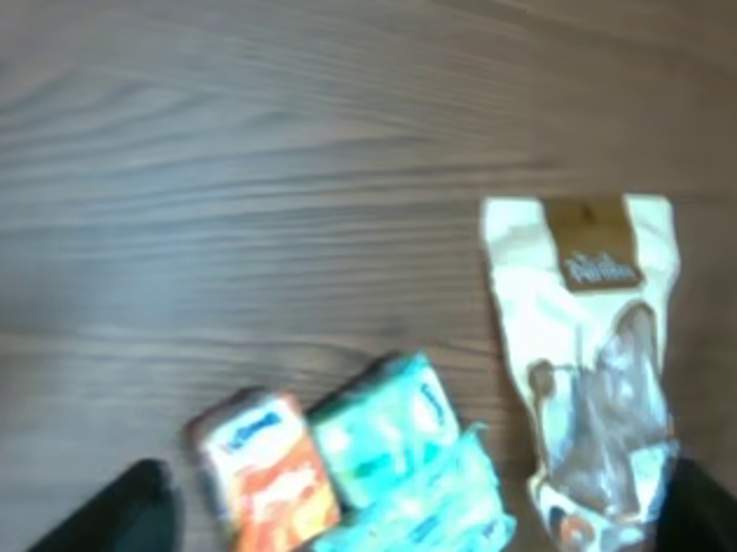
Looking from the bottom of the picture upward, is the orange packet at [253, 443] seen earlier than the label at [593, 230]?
yes

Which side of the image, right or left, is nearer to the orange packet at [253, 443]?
left

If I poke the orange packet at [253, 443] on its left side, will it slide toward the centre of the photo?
yes

